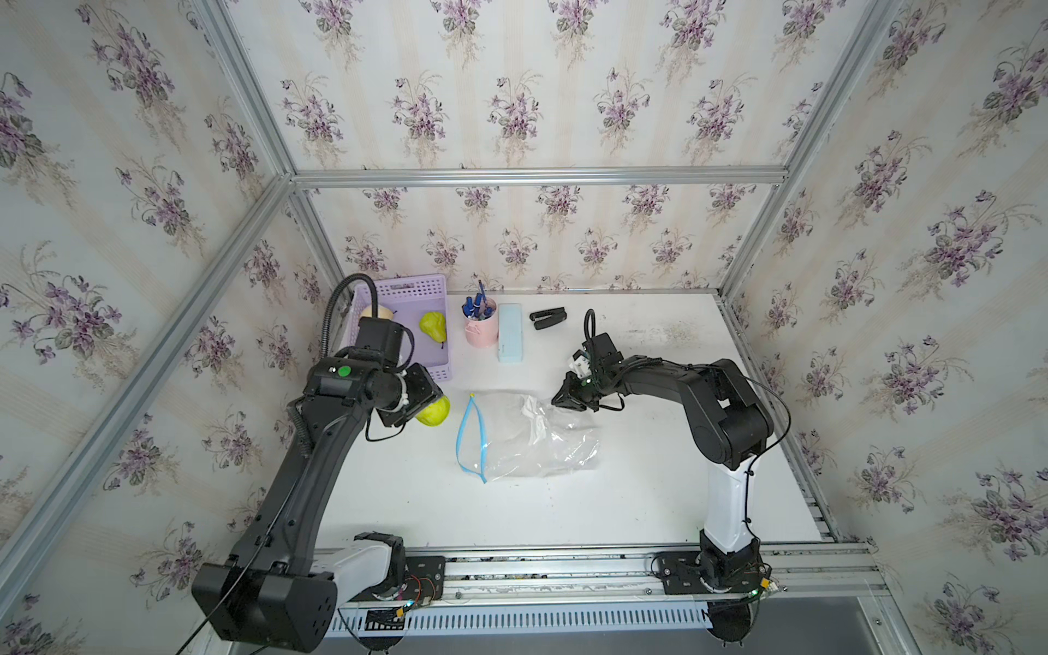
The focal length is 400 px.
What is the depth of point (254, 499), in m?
0.839
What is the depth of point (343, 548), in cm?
58.5
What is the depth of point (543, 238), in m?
1.134
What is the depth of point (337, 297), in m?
0.566
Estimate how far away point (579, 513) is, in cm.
82.7
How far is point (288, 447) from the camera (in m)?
0.961
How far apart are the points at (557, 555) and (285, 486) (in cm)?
55.7
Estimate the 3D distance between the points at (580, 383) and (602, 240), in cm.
46.4
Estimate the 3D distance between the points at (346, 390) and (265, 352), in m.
0.562
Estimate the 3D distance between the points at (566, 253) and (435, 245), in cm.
37.8
